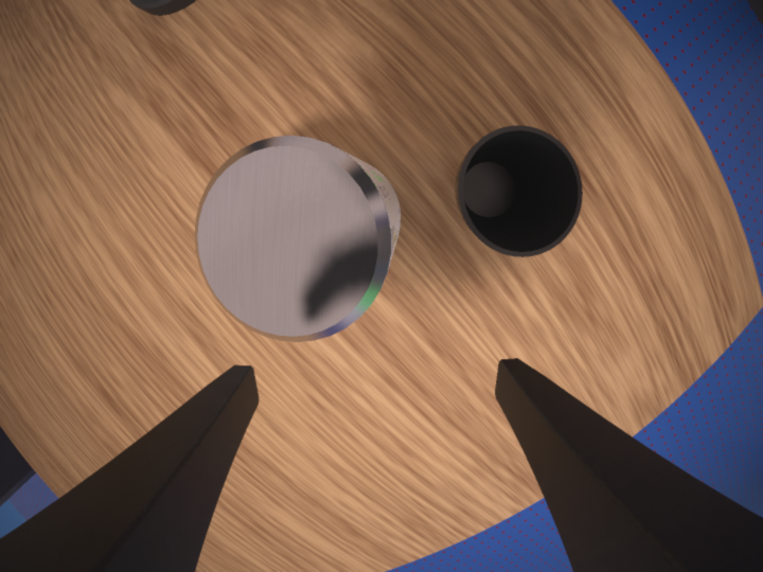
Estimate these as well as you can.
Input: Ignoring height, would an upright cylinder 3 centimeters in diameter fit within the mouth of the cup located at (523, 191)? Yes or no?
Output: Yes.
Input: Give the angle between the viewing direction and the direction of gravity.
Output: 16 degrees.
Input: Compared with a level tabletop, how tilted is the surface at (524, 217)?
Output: 81 degrees.
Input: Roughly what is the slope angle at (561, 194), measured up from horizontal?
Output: 85 degrees.
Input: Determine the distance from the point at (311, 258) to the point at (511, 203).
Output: 14 centimeters.
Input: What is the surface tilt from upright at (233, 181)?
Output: 90 degrees.
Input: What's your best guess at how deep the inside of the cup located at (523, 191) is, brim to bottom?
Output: 7 centimeters.
